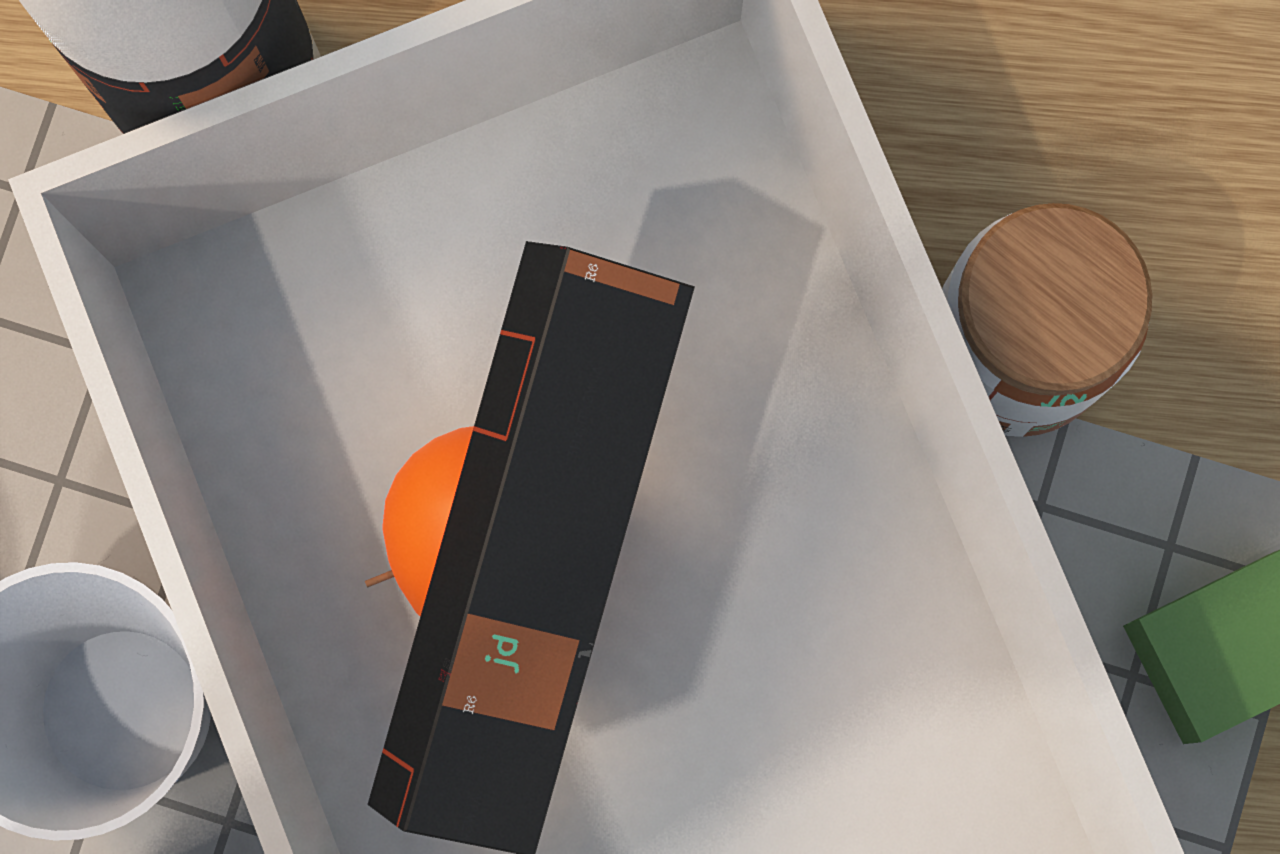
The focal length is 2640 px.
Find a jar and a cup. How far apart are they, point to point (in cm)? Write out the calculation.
Jar: at (1050, 312), depth ≈ 85.2 cm
Cup: at (91, 701), depth ≈ 92.8 cm
Gap across the image ≈ 35.2 cm
Depth gap = 92.8 - 85.2 = 7.6 cm
Total distance = √(gap across the image² + depth gap²) = √(35.2² + 7.6²) = 36.0 cm
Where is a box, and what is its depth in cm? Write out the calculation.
Location: (529, 549)
Edge pixels: (448, 839), (611, 260)
Size in the image = √((611 - 448)² + (839 - 260)²) = 602 px
Actual size ≈ 18.8 cm
Distance = focal length × actual size / size in the image = 2640 × 18.8 / 602 = 82.4 cm
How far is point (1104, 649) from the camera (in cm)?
93.4
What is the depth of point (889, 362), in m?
0.937
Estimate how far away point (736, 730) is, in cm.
92.7
